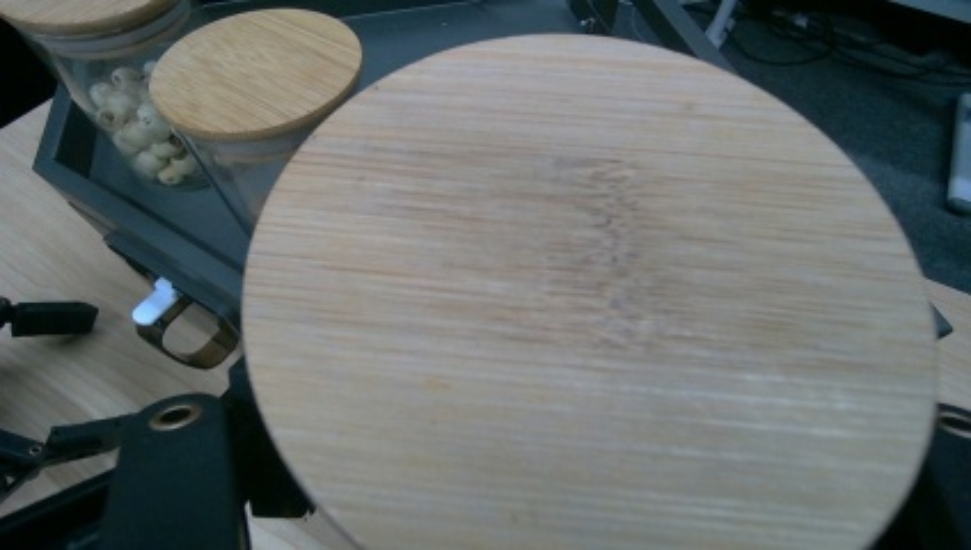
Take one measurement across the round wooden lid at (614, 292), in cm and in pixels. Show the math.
Real size ≈ 9.0 cm
Opposite edges: (246, 292), (921, 292)
Size in pixels = 921 - 246 = 675 px
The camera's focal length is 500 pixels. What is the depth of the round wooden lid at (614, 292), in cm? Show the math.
Distance from the camera = focal length × real size / size in pixels = 500 × 9.0 / 675 = 6.7 cm
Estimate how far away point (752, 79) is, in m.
1.500
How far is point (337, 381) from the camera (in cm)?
6.2
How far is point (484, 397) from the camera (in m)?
0.061
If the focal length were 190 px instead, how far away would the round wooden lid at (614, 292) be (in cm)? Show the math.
Distance from the camera = focal length × real size / size in pixels = 190 × 9.0 / 675 = 2.5 cm
